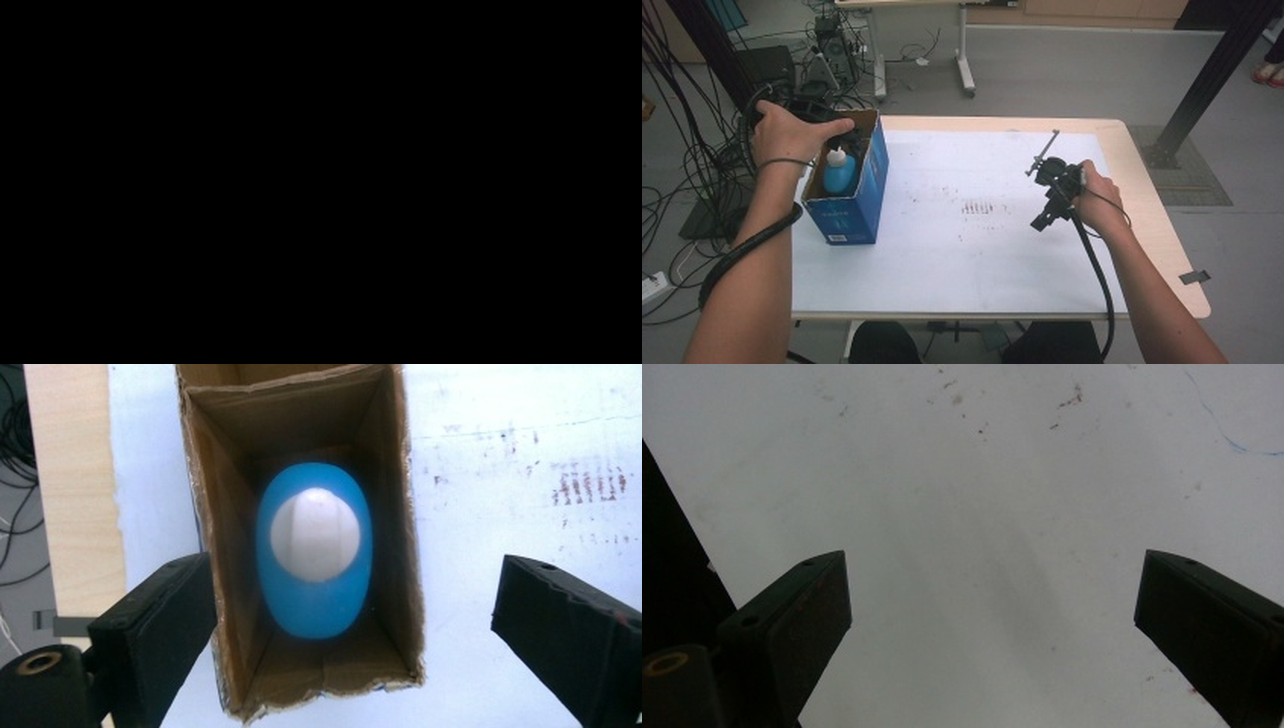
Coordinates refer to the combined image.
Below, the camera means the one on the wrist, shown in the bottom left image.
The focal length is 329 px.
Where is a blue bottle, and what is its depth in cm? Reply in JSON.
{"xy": [315, 549], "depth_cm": 11.3}
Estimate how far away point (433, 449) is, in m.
0.307
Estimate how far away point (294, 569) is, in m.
0.116
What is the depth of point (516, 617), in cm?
8.8
